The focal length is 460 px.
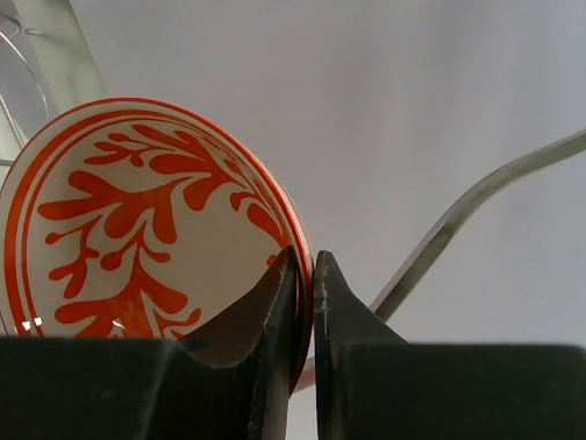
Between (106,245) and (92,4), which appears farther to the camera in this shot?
(92,4)

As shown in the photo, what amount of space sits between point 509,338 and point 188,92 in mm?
312

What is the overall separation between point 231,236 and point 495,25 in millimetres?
234

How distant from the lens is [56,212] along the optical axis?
16.4 centimetres

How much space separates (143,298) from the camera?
7.07 inches

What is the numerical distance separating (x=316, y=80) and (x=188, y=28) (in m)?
0.087

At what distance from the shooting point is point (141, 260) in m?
0.178

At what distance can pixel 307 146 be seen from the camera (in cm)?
31.7

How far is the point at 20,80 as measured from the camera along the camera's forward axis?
26.4cm

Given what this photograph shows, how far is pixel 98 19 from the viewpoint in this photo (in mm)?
283

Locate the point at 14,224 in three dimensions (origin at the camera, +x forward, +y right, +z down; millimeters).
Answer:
(158, -93, 1)

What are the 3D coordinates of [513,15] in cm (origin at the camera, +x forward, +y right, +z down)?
(28.2, 14.3, -13.3)

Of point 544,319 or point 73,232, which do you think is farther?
point 544,319

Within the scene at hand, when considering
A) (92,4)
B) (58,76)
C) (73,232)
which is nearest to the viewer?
(73,232)

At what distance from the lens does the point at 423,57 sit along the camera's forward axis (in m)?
0.293

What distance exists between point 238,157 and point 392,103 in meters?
0.203

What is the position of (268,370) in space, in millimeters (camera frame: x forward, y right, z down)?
(71, -4, 23)

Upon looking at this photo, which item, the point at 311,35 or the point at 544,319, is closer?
the point at 311,35

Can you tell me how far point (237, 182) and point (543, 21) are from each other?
248mm

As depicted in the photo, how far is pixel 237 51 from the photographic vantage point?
294 millimetres

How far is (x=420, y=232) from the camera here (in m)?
0.334

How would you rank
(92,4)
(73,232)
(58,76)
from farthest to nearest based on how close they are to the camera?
(92,4)
(58,76)
(73,232)

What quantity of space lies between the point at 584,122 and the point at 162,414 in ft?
1.161
